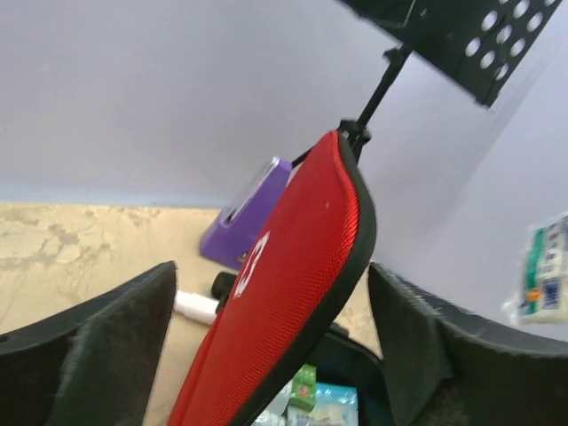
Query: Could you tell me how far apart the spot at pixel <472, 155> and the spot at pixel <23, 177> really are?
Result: Approx. 882 millimeters.
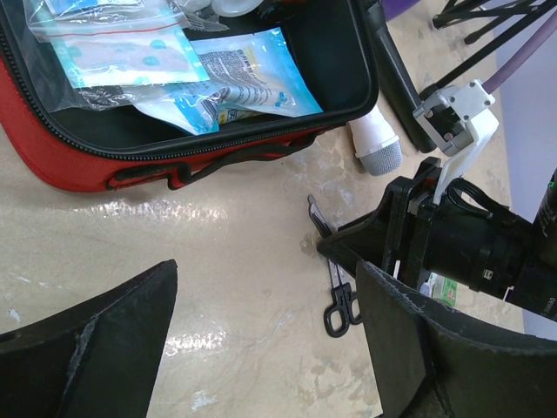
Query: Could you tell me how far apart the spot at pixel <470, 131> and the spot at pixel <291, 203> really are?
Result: Approx. 163 millimeters.
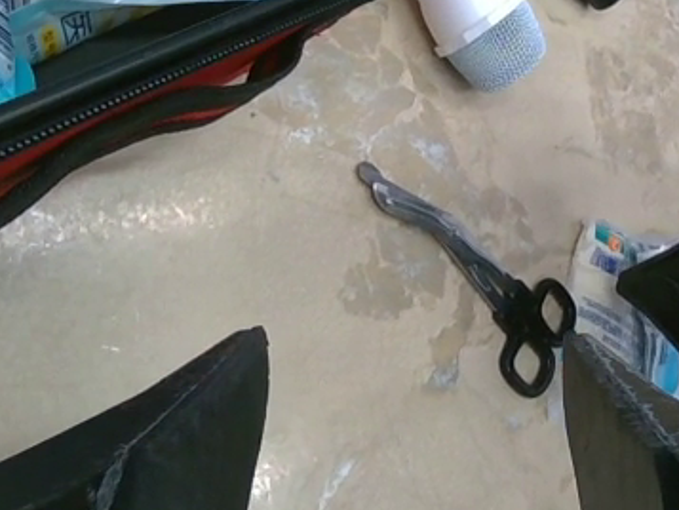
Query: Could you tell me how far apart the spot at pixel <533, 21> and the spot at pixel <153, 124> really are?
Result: Approx. 193 millimeters.
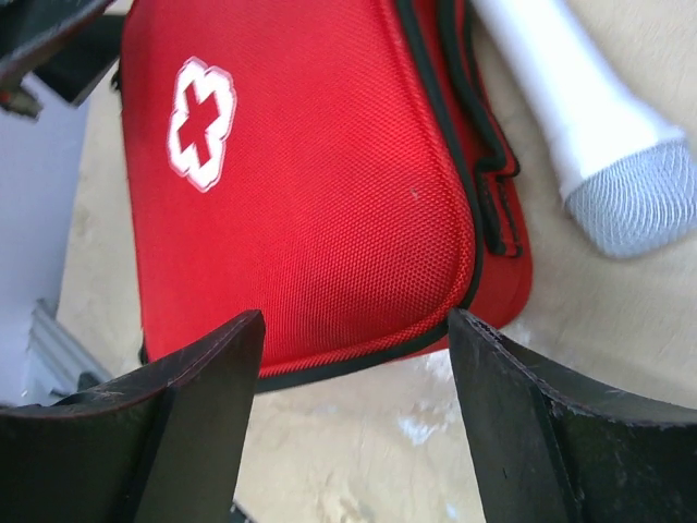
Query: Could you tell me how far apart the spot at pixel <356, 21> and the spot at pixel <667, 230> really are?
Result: Approx. 142 millimeters.
